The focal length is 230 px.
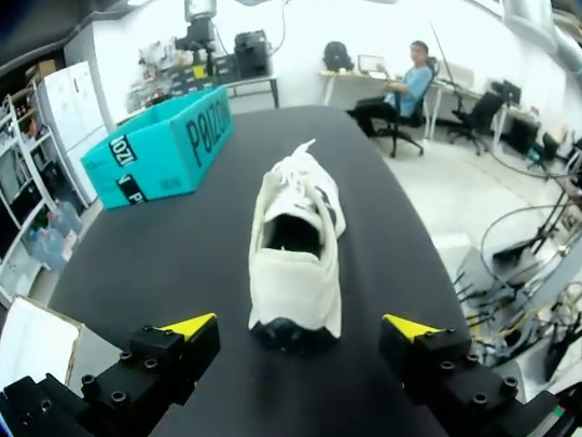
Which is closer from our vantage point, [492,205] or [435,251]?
[435,251]

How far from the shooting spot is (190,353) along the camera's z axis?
0.068 meters

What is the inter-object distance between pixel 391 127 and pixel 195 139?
7.295ft

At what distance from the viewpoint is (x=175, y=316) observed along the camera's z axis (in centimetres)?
22.8

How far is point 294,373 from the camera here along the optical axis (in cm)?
17.6

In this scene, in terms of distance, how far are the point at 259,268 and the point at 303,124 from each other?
631mm

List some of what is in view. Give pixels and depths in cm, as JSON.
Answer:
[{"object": "sneaker", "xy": [294, 236], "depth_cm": 22.9}]

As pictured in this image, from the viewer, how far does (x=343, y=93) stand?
2.744 meters

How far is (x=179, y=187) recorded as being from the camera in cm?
41.4

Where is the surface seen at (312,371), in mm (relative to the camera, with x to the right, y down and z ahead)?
(18, 141, 176)

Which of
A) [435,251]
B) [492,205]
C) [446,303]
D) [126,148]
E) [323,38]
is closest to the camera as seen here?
[446,303]

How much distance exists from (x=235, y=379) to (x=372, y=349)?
137mm

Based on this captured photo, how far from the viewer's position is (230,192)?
411 millimetres

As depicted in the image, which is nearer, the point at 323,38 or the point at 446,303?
the point at 446,303

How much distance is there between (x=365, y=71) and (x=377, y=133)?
0.830m

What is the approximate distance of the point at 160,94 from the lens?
2.497m

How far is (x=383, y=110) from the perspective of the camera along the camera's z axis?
195.0 cm

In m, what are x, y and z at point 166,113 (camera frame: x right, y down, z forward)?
(-0.445, -0.377, 0.663)
